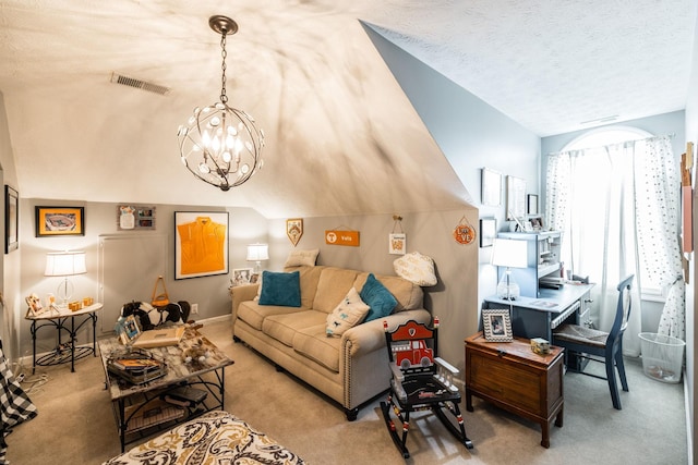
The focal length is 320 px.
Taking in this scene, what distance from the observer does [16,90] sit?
2.47m

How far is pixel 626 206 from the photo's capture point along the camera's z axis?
139 inches

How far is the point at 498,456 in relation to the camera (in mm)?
2037

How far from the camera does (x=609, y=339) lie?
8.60 ft

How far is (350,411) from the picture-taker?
242 cm

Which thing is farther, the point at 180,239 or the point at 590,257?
the point at 180,239

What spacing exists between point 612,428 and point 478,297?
126 centimetres

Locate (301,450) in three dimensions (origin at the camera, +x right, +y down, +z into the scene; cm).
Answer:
(-32, 145, 212)

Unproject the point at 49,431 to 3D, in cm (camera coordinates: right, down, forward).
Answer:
(-218, 145, 232)

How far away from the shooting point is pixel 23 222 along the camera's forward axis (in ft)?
11.3

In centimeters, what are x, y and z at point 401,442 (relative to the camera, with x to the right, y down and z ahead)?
(34, 137, 207)

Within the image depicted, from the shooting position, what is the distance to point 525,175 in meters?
3.75

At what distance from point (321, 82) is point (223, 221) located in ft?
10.5

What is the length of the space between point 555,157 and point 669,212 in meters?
1.24

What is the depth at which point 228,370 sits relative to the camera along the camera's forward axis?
3283 mm

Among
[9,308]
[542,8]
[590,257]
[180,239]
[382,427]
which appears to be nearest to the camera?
[542,8]

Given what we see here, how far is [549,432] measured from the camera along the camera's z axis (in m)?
2.15

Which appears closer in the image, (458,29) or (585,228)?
(458,29)

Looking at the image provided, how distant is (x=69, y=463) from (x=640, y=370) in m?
4.86

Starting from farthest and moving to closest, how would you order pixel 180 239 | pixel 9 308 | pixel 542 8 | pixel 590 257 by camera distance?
1. pixel 180 239
2. pixel 590 257
3. pixel 9 308
4. pixel 542 8

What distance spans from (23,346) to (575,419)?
17.6ft

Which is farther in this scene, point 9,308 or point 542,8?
point 9,308

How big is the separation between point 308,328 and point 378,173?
166 centimetres
